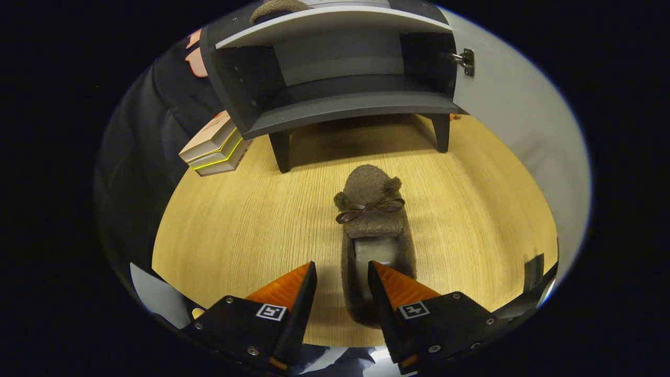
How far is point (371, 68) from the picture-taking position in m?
0.35

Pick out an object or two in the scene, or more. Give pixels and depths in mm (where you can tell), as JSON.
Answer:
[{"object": "brown fuzzy slipper", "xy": [373, 210]}, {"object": "wooden tabletop", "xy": [235, 225], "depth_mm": 253}, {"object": "metal hinge", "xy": [466, 60]}, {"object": "dark grey shoe cabinet", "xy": [345, 108], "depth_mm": 204}]

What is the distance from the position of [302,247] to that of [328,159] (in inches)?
7.46

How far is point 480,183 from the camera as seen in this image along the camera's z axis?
0.24m

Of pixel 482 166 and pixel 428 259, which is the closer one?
pixel 428 259

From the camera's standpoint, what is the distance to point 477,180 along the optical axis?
0.788ft

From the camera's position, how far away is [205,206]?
30.2cm

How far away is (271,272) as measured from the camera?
19.5cm

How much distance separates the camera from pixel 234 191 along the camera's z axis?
31.0cm

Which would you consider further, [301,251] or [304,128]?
[304,128]

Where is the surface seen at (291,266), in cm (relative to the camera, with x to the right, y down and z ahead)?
(-6.3, 10.6, 19.9)

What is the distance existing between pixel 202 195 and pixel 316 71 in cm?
48.5

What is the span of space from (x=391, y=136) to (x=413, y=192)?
0.17m

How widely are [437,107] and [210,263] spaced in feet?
1.51

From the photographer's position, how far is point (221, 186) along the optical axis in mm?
333

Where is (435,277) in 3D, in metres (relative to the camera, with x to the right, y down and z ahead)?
(0.117, 0.116, 0.163)

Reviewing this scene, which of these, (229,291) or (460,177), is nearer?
(229,291)

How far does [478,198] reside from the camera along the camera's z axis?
218mm
